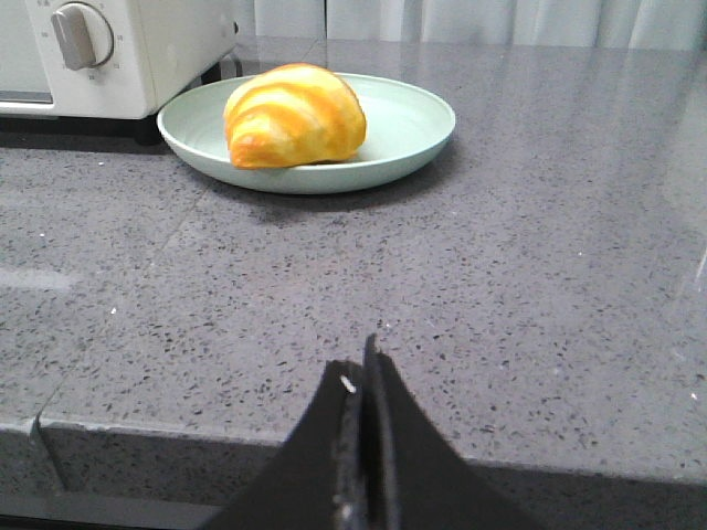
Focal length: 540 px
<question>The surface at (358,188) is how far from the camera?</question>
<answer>It's roughly 31.0 centimetres from the lens.</answer>
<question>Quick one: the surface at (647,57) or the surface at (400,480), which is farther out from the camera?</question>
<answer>The surface at (647,57) is further away.</answer>
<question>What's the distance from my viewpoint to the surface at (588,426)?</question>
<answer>That's 18.2 centimetres.</answer>
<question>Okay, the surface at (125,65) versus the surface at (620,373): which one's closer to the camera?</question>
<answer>The surface at (620,373) is nearer the lens.</answer>
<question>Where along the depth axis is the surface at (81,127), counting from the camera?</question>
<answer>Its depth is about 39.1 centimetres.</answer>
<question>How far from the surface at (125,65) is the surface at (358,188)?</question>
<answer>Around 16.2 centimetres.</answer>
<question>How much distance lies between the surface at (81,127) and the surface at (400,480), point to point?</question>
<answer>Straight line: 39.5 centimetres.</answer>
